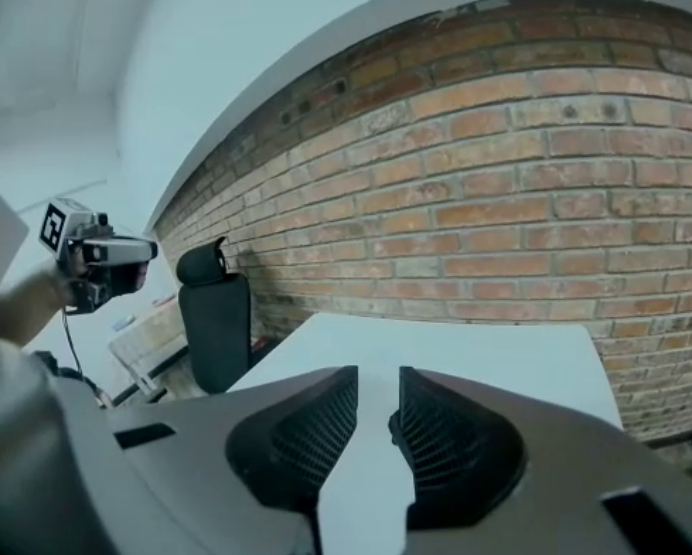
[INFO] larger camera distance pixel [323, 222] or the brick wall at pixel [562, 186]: Pixel [323, 222]
